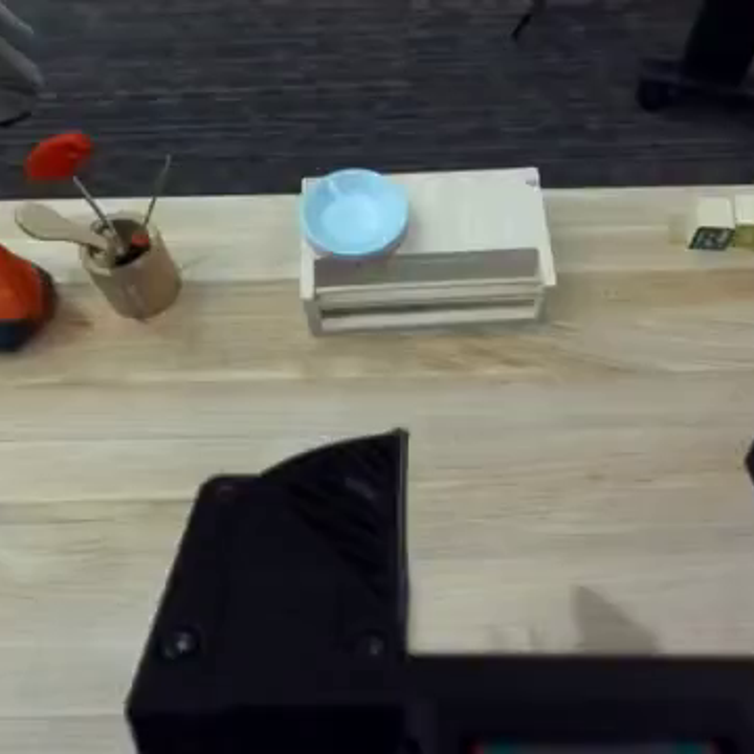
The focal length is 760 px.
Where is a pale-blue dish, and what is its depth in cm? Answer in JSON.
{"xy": [355, 212], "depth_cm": 56.6}
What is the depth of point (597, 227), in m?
0.64
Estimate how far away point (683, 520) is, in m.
0.53
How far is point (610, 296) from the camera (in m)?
0.61
